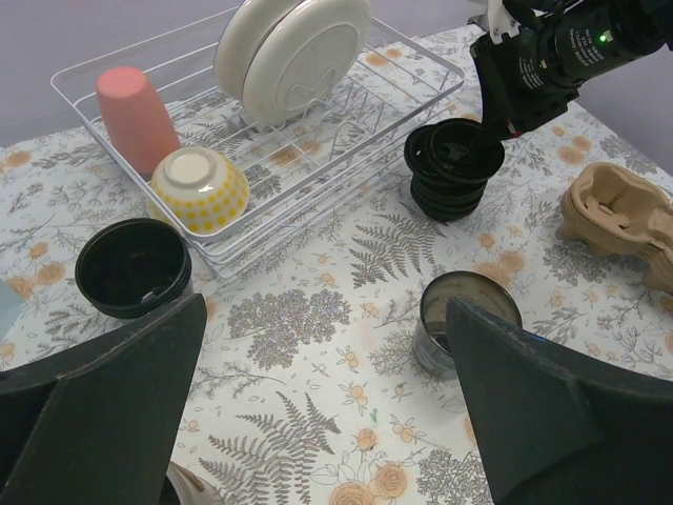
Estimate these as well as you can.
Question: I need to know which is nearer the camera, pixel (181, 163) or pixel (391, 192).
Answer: Pixel (181, 163).

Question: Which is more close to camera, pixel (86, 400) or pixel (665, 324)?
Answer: Pixel (86, 400).

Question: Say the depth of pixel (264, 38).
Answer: 0.460 meters.

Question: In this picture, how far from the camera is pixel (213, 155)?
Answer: 0.473 meters.

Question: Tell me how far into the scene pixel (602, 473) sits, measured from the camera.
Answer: 0.067 meters.

